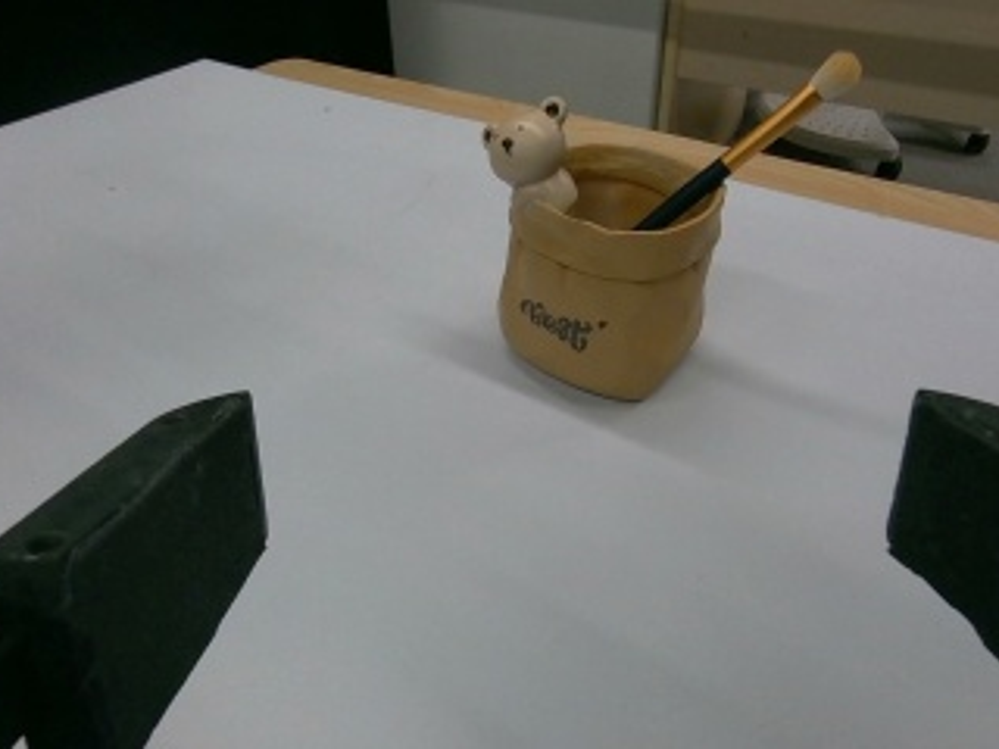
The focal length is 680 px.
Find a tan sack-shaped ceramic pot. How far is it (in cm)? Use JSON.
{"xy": [600, 304], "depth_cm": 24.2}
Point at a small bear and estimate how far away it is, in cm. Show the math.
Location: (526, 138)
Opposite edges: (490, 161), (564, 153)
Apparent size = √((564 - 490)² + (161 - 153)²) = 74 px
True size ≈ 2.6 cm
Depth = focal length · true size / apparent size = 680 · 2.6 / 74 = 23.9 cm
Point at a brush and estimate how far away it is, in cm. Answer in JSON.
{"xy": [835, 79], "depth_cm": 21.6}
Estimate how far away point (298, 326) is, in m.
0.317
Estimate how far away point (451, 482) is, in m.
0.243
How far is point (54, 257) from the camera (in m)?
0.372
